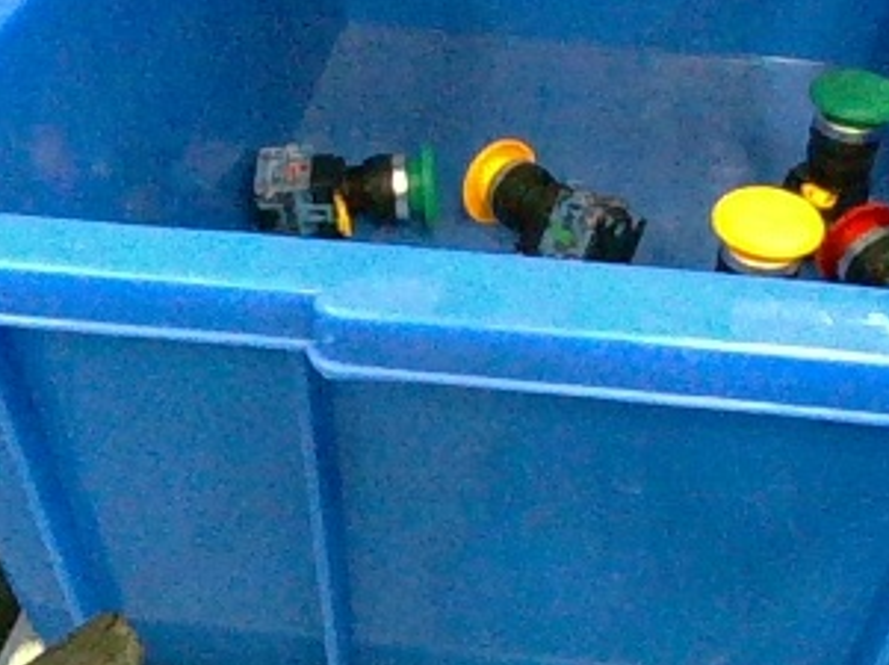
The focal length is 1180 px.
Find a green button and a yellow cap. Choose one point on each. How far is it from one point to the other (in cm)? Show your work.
Green button: at (872, 107), depth ~ 49.9 cm
Yellow cap: at (766, 226), depth ~ 47.4 cm
Gap in the image plane ~ 7.4 cm
Depth gap = 49.9 - 47.4 = 2.5 cm
Distance = sqrt(gap in the image plane**2 + depth gap**2) = sqrt(7.4**2 + 2.5**2) = 7.8 cm
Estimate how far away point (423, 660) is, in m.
0.301
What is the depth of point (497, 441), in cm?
24.0
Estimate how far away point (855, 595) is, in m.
0.266
